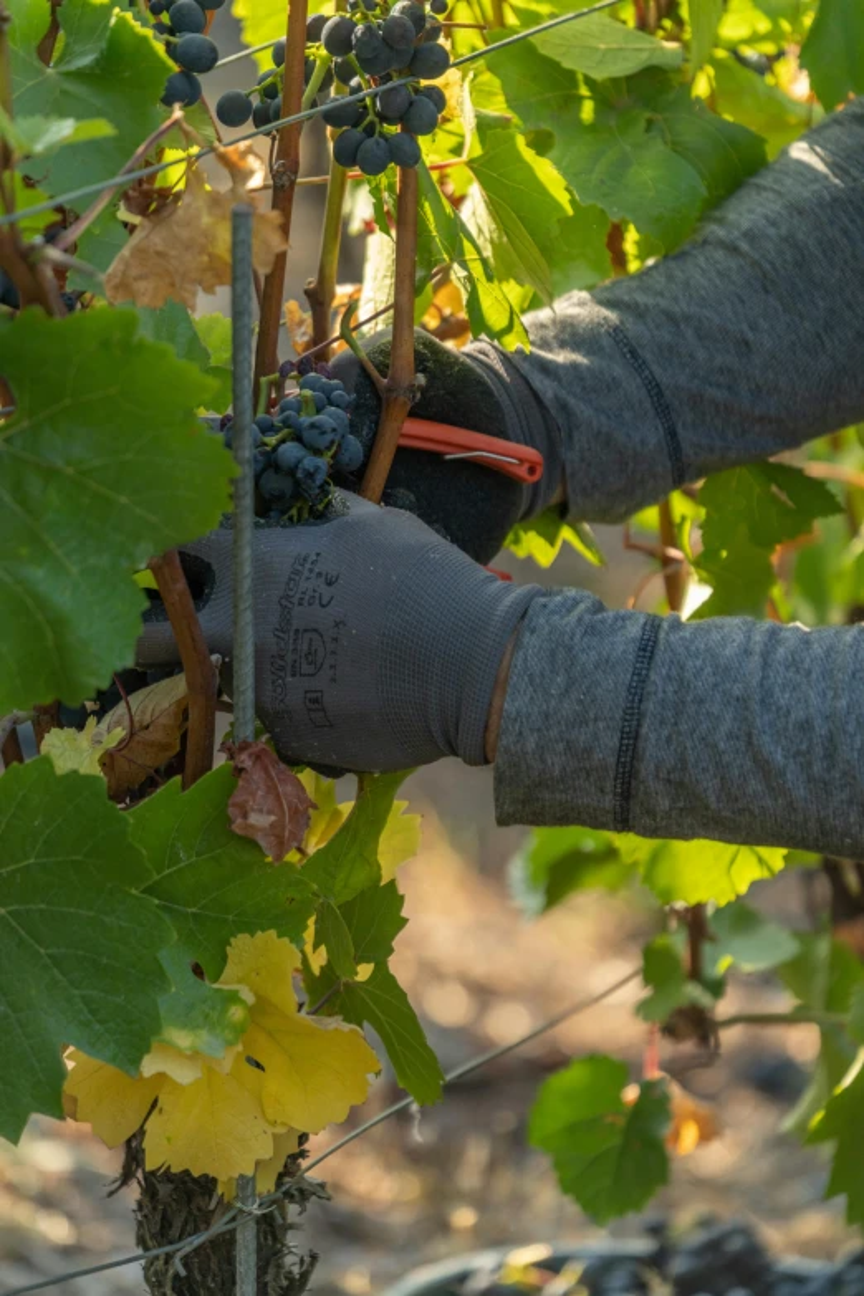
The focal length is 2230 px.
Of the glove on hand at (358, 636) and the glove cuff at (523, 421), the one in front from the camera's view is the glove on hand.
Of pixel (580, 384) and the grape bunch at (302, 449), the one in front from the camera's view is the grape bunch at (302, 449).
Along the camera's viewing axis, the grapevine branch at (191, 664) is 88.8 centimetres out.
The actual distance between the glove on hand at (358, 636) and the grape bunch at (302, 449) is close to 8.6 centimetres.
Pixel (257, 1094) is at a depth of 91.0 centimetres.
Pixel (752, 823) appears at a camera distance of 92.8 centimetres.
The range from the camera to pixel (846, 667) is 91.8 centimetres.
The grapevine branch at (191, 664) lies at a distance from the glove cuff at (523, 421) of about 29.6 centimetres.
